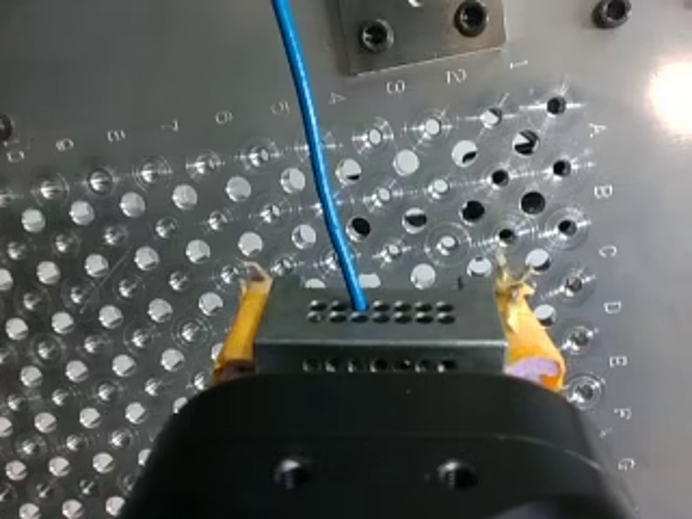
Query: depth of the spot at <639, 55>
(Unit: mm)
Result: 201 mm
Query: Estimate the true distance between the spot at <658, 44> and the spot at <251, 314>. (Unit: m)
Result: 0.158 m
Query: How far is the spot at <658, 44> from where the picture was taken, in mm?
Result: 200 mm
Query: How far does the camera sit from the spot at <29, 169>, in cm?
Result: 24.4 cm
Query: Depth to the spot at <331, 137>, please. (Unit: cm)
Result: 22.3 cm
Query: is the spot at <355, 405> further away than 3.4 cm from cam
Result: Yes
